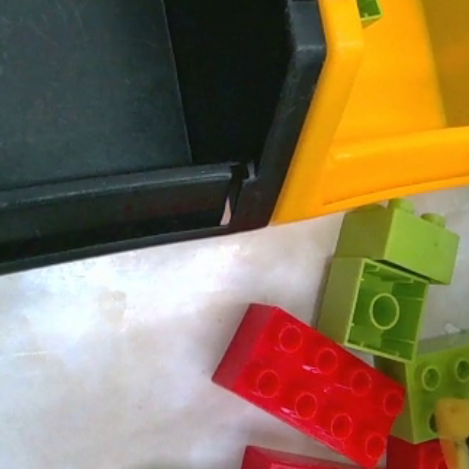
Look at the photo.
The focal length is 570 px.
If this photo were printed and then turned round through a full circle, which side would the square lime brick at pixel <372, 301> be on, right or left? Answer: right
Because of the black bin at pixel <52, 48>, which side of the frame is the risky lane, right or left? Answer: left
